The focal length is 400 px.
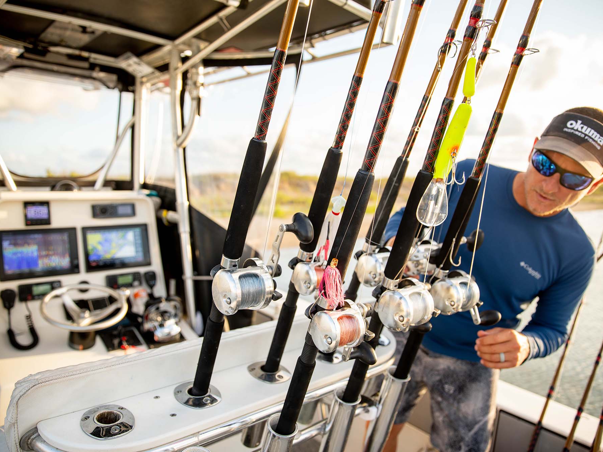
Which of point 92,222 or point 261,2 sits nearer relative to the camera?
point 261,2

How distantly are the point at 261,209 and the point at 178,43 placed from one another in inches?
53.3

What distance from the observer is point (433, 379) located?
1.76m

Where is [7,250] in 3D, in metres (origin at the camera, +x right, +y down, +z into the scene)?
(-1.83, 0.15, 2.52)

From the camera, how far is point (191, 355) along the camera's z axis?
1034 mm

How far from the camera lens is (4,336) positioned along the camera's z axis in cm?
238

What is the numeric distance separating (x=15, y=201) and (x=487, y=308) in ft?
9.16

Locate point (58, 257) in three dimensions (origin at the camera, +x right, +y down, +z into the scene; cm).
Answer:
(-163, 21, 270)

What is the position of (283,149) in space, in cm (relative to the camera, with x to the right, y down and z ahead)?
(-6, -25, 129)

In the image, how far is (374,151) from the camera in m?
0.90

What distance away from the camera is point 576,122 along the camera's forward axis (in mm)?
1366

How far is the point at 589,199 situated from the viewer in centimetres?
234

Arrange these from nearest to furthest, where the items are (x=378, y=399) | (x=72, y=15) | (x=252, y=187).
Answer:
(x=252, y=187) → (x=378, y=399) → (x=72, y=15)

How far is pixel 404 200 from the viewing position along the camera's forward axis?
5.42 ft

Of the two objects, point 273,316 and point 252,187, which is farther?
point 273,316

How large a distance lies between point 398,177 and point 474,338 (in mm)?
984

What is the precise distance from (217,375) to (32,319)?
2.00 metres

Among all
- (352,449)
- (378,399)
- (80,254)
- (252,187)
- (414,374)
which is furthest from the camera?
(80,254)

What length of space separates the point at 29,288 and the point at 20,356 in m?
0.47

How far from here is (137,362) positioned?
3.11ft

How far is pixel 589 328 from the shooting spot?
4.46 metres

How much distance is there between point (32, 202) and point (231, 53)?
1.66 meters

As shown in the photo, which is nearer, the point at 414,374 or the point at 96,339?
the point at 414,374
